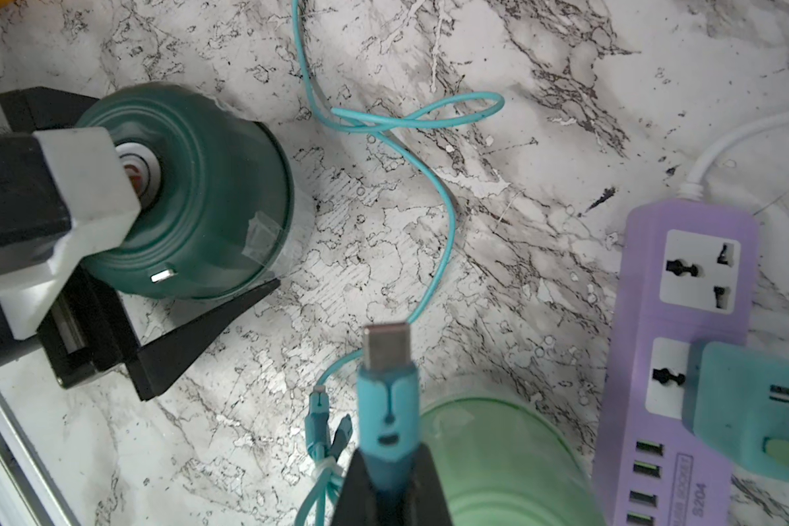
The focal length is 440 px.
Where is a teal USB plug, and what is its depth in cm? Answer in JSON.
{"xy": [388, 408], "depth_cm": 7.8}
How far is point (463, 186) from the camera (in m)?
0.27
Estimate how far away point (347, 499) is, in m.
0.08
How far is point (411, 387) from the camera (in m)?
0.08
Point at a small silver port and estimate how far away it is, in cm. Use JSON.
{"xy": [163, 276], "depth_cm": 15.9}
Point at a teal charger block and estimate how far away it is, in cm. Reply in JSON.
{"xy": [747, 408], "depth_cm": 16.9}
